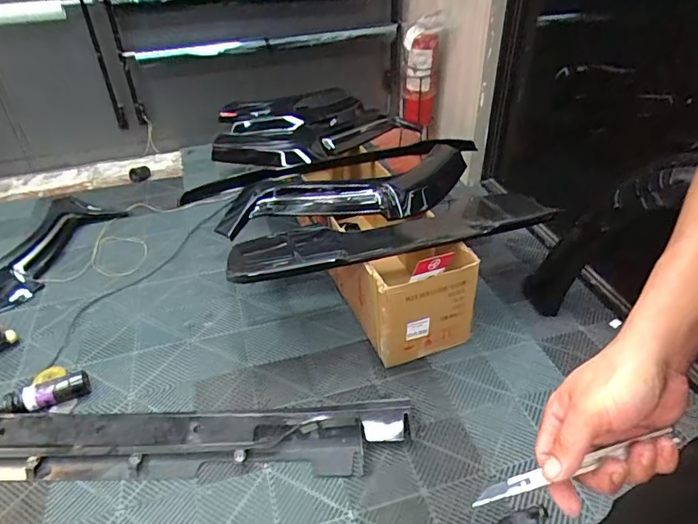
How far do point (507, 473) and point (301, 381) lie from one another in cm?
66.3

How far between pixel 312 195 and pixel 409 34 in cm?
117.1

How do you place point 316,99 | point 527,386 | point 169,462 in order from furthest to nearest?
point 316,99
point 527,386
point 169,462

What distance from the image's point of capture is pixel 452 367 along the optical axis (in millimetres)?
1565

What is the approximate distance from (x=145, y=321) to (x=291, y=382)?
615mm

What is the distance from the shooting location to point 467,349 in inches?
64.22

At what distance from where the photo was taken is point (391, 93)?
256.5cm

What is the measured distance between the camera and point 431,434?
1387 mm

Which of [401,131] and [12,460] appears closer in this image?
[12,460]

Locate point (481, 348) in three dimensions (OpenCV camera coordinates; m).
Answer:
(0.445, 0.292, 1.629)

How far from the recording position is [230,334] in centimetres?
173.5

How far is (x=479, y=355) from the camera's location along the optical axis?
5.268ft

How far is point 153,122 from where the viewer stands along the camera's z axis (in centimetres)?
264.8

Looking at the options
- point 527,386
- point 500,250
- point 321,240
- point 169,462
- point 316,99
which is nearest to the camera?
point 169,462

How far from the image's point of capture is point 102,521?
48.73 inches

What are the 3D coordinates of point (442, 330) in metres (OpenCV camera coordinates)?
(0.303, 0.220, 1.565)

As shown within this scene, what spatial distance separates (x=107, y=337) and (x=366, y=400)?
0.944 m

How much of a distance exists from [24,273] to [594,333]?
217.4 centimetres

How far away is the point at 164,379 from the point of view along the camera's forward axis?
5.192 ft

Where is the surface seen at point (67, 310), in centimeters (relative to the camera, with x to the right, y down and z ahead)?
(-106.4, 18.3, 183.0)

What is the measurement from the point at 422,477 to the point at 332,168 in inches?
43.85

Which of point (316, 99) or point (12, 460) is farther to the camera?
point (316, 99)

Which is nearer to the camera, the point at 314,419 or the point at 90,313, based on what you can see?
the point at 314,419
